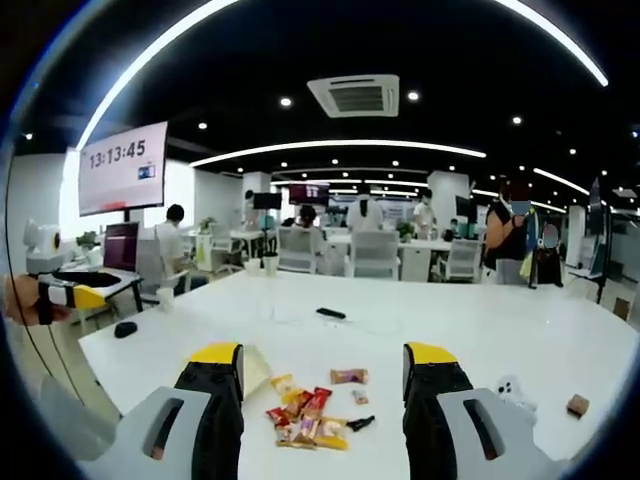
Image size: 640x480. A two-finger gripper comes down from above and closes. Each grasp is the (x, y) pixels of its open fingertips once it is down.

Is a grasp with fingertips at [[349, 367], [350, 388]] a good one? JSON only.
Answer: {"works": true}

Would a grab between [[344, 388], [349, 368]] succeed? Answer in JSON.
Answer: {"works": true}

